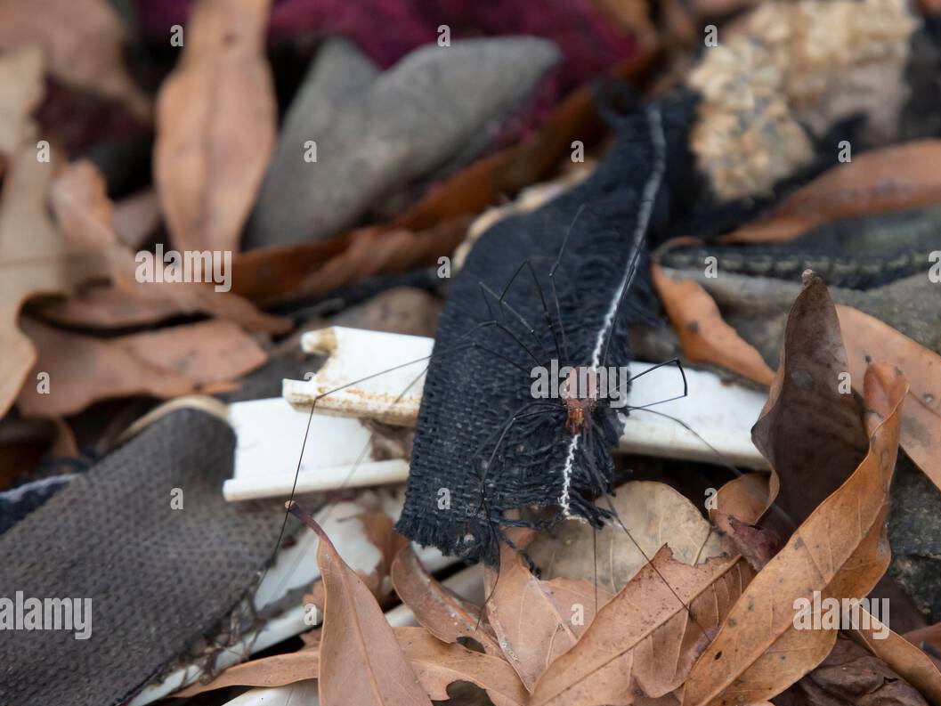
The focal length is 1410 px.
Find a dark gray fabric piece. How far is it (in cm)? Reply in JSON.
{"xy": [523, 334], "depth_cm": 24.9}
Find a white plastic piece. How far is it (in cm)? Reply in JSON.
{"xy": [640, 428], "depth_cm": 24.0}
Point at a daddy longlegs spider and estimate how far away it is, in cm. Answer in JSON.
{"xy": [555, 416], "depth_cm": 23.4}
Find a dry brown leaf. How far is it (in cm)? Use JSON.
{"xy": [805, 572], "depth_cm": 21.4}
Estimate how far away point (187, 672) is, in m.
0.23
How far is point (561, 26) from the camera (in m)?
0.33
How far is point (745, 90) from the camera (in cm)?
29.3
